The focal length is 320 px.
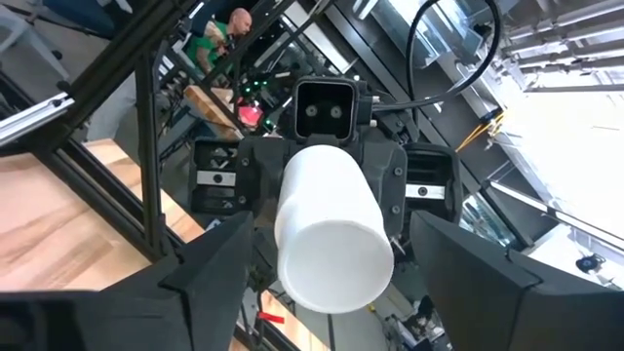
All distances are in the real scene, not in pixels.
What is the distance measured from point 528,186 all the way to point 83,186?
4.694 m

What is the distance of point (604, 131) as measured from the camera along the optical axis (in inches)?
108.97

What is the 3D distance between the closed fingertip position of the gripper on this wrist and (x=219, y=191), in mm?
139

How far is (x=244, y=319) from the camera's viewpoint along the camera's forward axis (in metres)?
0.534

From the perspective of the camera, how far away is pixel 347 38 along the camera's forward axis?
3863mm

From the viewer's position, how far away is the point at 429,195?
0.712 ft

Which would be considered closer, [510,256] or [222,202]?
[510,256]

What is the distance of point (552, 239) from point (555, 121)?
1811 millimetres

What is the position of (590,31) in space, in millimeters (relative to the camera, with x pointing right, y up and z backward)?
(2034, 1030, -2288)

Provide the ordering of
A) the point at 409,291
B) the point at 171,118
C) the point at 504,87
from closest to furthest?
the point at 171,118 < the point at 504,87 < the point at 409,291

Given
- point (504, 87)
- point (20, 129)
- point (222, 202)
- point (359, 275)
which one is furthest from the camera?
point (504, 87)

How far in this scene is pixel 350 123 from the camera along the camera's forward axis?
0.236m

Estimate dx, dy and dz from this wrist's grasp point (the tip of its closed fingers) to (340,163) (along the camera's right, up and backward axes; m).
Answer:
(0.002, 0.023, -0.024)

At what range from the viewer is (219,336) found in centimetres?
7.5

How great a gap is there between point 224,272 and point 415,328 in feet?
14.331

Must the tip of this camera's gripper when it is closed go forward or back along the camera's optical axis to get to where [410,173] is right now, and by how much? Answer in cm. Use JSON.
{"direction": "forward", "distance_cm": 11.8}

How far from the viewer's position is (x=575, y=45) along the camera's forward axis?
249.5 cm

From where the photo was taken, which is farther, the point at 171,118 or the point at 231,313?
the point at 171,118

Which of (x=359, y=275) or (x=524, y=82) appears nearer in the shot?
(x=359, y=275)

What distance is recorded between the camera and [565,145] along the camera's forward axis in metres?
3.366

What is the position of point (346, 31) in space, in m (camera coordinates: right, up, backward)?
(0.428, 1.720, -3.848)

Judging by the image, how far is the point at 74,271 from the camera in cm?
39.4

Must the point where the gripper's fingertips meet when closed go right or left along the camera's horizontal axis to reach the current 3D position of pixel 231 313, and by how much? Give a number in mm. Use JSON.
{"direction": "left", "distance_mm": 31}

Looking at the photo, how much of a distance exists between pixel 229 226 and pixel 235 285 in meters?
0.016

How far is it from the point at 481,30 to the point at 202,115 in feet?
10.298

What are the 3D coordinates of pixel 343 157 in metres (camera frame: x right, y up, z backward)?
(0.014, 0.007, -0.143)
